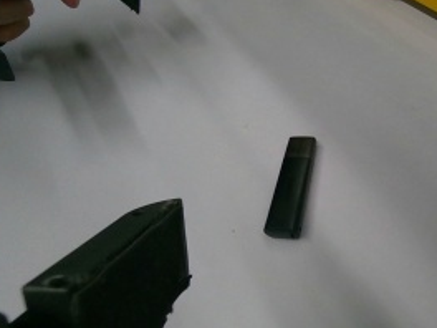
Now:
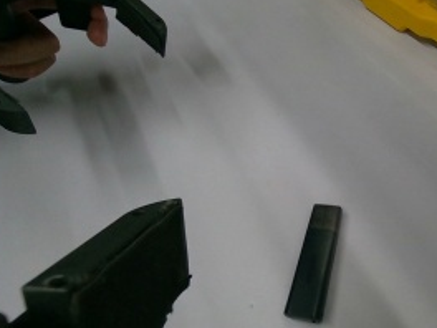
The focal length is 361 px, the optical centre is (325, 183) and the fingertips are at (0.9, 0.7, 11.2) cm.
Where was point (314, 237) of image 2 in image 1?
[291, 164]
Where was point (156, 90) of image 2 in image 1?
[133, 54]
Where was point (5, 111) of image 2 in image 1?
out of view
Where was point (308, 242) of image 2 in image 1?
[285, 169]
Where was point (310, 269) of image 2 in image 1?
[287, 190]
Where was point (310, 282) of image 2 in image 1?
[288, 201]
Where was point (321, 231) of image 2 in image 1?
[297, 158]
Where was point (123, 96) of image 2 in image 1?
[100, 62]
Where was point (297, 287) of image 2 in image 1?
[276, 205]
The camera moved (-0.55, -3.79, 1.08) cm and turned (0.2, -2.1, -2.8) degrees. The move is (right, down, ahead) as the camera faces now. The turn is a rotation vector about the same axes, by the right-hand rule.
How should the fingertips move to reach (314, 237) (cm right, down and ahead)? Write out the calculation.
Same point in image 1: (291, 164)
Lens distortion: small
Without the rotation = (291, 164) rotated by (-0.2, 2.1, 2.8) degrees = (305, 164)
Parallax in y = 164 - 237 = -73 px
Pixels from centre = 164 - 183 = -19 px
Depth = (focal length * move down - pixels from centre * move ahead) / parallax = (361 * (-3.79) - (-19) * 1.08) / (-73) = (-1368.19 - (-20.52)) / (-73) = -1347.67 / (-73) = 18.5 cm
Right of the camera = (x - centre x) * depth / focal length = (314 - 325) * 18.5 / 361 = -0.6 cm
Down from the camera = (y - centre y) * depth / focal length = (237 - 183) * 18.5 / 361 = 2.8 cm
Offset = (right, down, depth) - fingertips = (-0.6, 2.8, 18.5) - (0.9, 0.7, 11.2) = (-1.5, 2.1, 7.3) cm
Is that point where the fingertips would close? no
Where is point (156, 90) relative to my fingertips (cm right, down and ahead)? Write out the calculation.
Same point in image 1: (133, 54)
Lens distortion: small
Without the rotation = (133, 54) rotated by (-0.2, 2.1, 2.8) degrees = (156, 49)
Parallax in y = 49 - 90 = -41 px
Pixels from centre = 49 - 183 = -134 px
Depth = (focal length * move down - pixels from centre * move ahead) / parallax = (361 * (-3.79) - (-134) * 1.08) / (-41) = (-1368.19 - (-144.72)) / (-41) = -1223.47 / (-41) = 29.8 cm
Right of the camera ~ -14.1 cm
Down from the camera ~ -7.8 cm
Offset = (right, down, depth) - fingertips = (-14.1, -7.8, 29.8) - (0.9, 0.7, 11.2) = (-15.0, -8.5, 18.6) cm
Is that point where the fingertips would close? no
